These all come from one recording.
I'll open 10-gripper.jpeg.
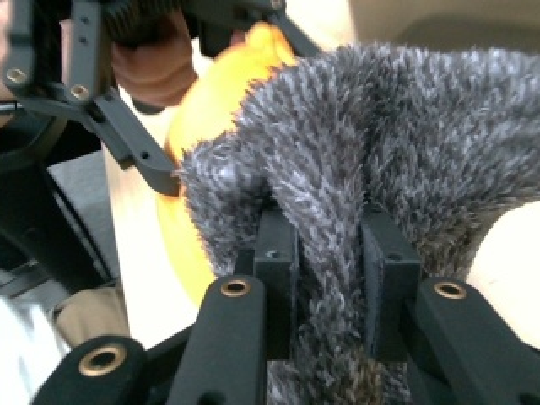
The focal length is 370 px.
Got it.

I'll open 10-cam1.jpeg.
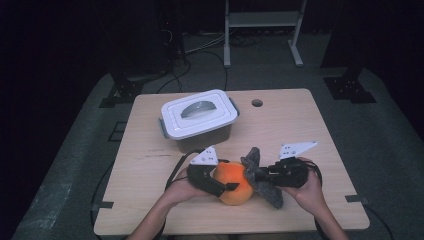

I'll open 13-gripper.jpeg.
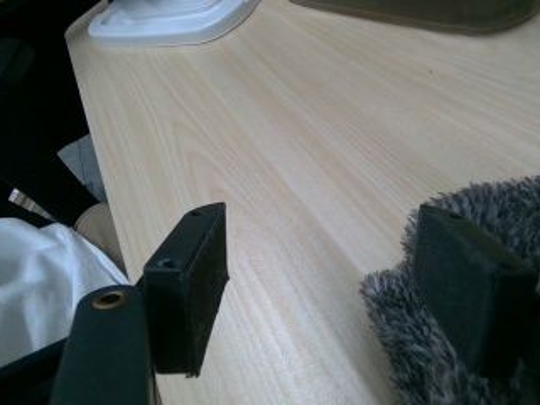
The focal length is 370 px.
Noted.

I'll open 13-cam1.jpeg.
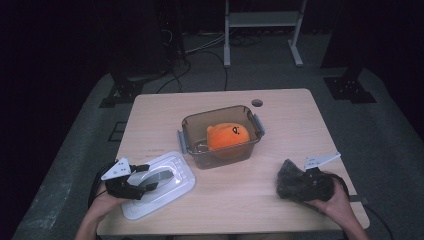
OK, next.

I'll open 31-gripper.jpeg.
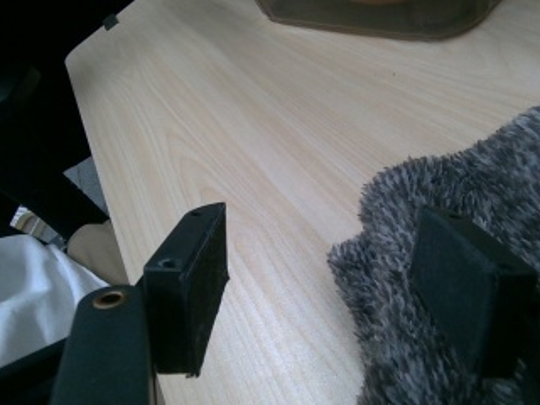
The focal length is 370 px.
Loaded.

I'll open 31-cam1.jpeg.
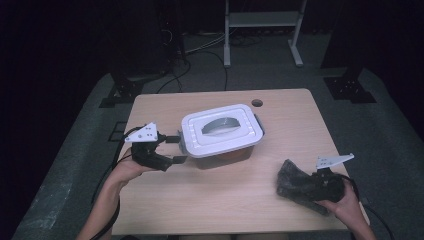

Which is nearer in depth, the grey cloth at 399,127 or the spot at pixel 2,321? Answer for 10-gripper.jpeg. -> the grey cloth at 399,127
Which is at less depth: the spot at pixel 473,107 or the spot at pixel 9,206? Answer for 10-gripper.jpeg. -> the spot at pixel 473,107
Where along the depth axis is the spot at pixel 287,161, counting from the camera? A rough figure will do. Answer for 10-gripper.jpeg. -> about 3 inches
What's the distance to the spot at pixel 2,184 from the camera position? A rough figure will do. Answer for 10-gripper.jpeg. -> about 15 inches
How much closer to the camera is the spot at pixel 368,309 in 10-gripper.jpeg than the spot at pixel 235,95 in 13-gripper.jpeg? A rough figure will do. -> 7 inches
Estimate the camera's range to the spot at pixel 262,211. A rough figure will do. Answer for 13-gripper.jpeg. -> about 8 inches
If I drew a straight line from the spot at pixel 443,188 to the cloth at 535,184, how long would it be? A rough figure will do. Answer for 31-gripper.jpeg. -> about 1 inch
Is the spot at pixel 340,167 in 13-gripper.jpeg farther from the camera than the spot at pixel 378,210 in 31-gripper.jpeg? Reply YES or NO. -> YES
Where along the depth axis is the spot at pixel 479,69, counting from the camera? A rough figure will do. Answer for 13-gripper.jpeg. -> about 7 inches
